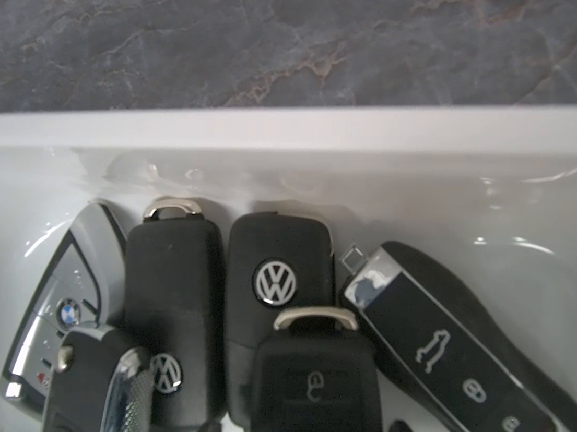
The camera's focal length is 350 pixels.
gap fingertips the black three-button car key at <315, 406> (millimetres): 16
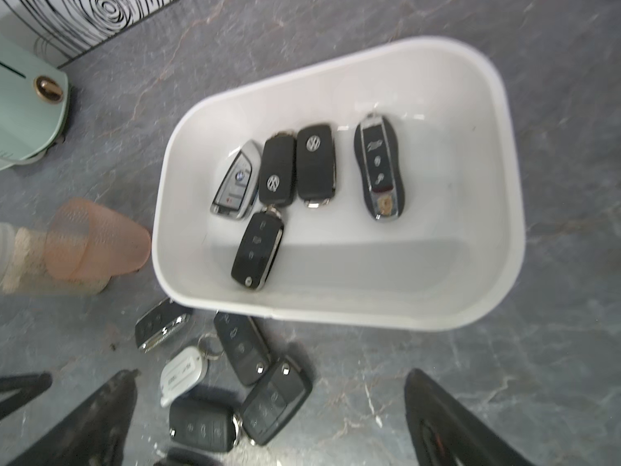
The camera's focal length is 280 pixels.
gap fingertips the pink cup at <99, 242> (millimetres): 233
